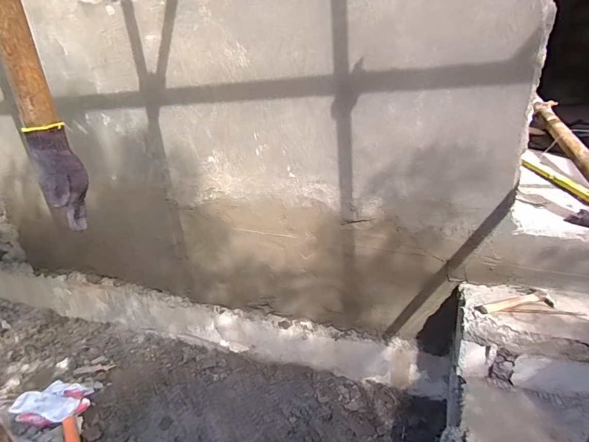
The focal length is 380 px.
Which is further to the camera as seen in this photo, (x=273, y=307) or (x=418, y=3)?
(x=273, y=307)

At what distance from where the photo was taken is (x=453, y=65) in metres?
1.177

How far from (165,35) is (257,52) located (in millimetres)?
376

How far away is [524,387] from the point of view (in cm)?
125.9

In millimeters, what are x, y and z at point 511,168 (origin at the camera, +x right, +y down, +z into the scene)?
(709, -172, 1226)

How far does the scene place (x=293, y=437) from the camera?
63.52 inches

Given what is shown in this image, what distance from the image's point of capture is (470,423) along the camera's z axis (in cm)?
117.3

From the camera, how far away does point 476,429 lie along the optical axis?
115.8 centimetres

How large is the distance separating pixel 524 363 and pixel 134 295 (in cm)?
187.2

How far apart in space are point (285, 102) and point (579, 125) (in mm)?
1758

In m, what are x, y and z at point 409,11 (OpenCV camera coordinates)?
(0.355, -0.646, 1.158)

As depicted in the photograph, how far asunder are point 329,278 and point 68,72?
144.2 cm

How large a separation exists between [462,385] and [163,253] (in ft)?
4.817

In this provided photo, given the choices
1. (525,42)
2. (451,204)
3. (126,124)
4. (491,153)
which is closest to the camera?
(525,42)

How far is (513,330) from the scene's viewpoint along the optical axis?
3.996 feet

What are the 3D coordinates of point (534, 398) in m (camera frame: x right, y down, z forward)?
(0.792, 0.586, 1.239)

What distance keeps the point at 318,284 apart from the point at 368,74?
0.902 metres

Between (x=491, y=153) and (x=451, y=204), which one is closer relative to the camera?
(x=491, y=153)

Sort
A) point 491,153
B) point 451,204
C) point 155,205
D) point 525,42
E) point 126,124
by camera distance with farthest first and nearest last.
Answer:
point 155,205, point 126,124, point 451,204, point 491,153, point 525,42

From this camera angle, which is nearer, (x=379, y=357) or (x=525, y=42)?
(x=525, y=42)

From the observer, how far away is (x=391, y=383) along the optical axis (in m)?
1.729

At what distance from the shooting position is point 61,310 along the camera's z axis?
2.336m

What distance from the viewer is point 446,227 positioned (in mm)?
1387
